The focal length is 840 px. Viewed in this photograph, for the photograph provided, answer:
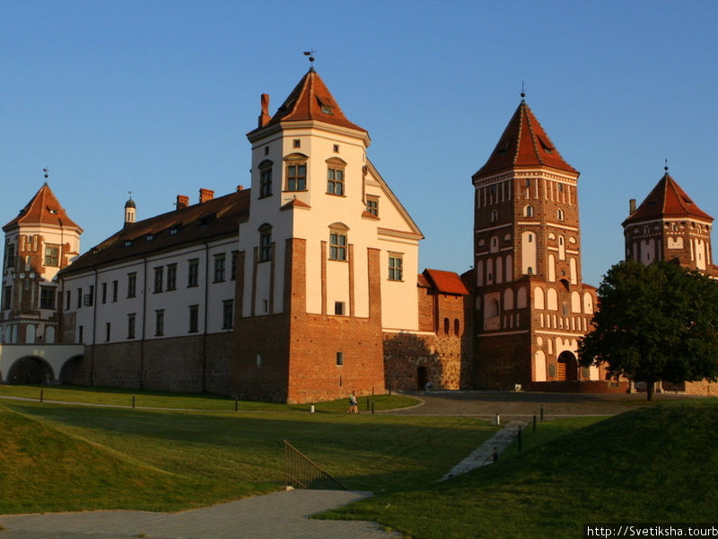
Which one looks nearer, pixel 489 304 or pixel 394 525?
pixel 394 525

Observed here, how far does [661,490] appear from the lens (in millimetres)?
15315

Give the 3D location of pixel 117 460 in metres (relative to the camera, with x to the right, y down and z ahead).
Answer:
(-6.09, 4.80, 21.17)

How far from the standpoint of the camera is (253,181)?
50.8m

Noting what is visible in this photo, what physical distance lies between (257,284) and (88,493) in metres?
31.3

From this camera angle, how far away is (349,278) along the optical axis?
4894 centimetres

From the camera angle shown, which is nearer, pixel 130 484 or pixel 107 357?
pixel 130 484

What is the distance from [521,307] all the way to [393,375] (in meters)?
13.9

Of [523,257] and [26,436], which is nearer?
[26,436]

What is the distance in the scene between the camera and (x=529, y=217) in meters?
67.5

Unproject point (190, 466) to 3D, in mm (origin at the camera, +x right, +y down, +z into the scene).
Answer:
(-4774, 5589, 23844)

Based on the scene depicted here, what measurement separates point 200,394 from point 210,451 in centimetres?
2692

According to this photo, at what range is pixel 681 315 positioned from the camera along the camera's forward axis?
47.8 metres

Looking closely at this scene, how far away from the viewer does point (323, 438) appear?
29824 mm

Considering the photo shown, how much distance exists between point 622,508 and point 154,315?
50.1 m

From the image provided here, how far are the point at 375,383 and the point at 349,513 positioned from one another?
33667 mm

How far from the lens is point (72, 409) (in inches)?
1519

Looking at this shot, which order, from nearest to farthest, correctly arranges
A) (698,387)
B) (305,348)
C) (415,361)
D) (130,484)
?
(130,484) < (305,348) < (415,361) < (698,387)

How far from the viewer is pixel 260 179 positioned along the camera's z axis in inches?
1980

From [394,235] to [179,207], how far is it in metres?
23.7

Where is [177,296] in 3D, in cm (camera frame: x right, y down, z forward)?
(-1275, 192, 5896)

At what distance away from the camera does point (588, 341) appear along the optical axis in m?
50.5

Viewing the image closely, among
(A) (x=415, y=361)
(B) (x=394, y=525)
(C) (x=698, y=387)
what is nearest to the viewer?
(B) (x=394, y=525)
